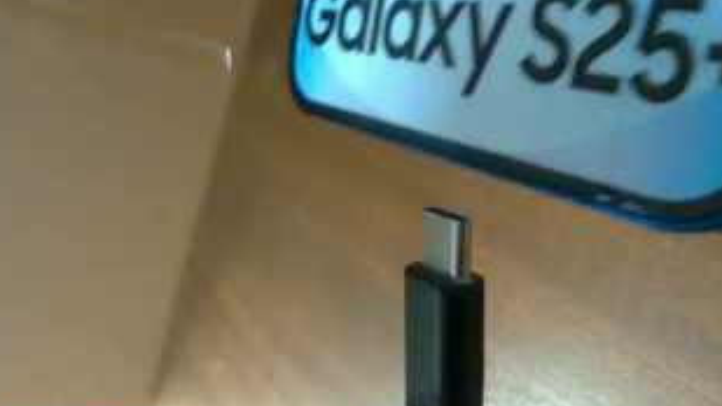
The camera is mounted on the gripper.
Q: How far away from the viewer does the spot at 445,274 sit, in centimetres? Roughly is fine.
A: Around 10 cm.
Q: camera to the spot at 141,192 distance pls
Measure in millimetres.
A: Around 802 mm.
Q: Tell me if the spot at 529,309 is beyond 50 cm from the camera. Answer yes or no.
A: No.
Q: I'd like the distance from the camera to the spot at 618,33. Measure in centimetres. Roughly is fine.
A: Around 6 cm.
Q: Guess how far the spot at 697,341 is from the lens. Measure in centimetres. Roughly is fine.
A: Around 30 cm.
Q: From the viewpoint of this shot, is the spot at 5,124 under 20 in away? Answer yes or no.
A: No.
